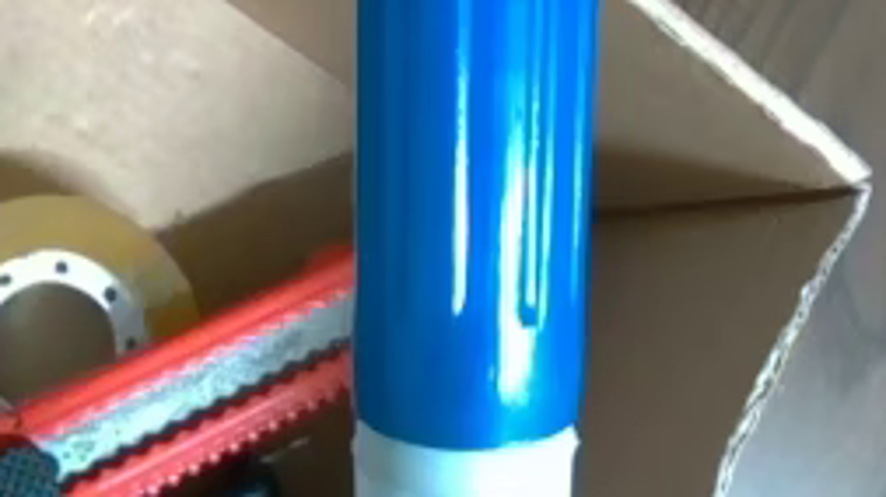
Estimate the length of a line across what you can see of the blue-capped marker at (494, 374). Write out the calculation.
Actual size ≈ 1.5 cm
Endpoints: (355, 373), (579, 375)
Size in the image = sqrt((579 - 355)^2 + (375 - 373)^2) = 224 px
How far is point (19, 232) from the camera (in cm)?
20.3
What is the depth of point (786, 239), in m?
0.176
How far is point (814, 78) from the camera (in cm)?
28.4
